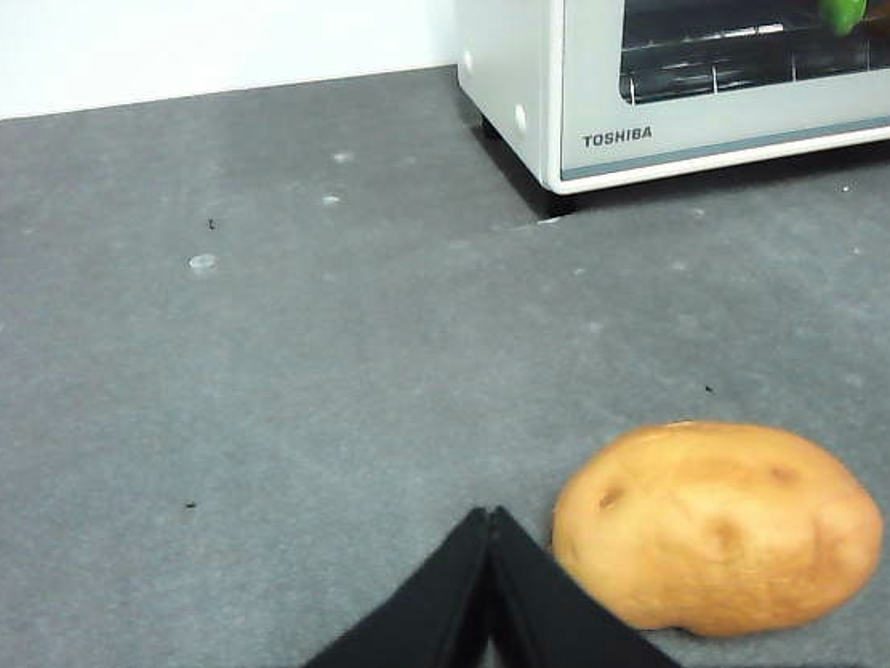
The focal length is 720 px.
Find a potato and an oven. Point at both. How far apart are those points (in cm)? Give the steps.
Potato: pixel (716, 527), depth ~ 19.9 cm
Oven: pixel (716, 95), depth ~ 40.6 cm
Difference in the image plane ~ 21.0 cm
Depth difference = 40.6 - 19.9 = 20.7 cm
Straight-line distance = sqrt(difference in the image plane**2 + depth difference**2) = sqrt(21.0**2 + 20.7**2) = 29.5 cm
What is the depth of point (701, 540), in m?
0.20
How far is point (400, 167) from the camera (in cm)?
51.9
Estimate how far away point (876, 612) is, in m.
0.23
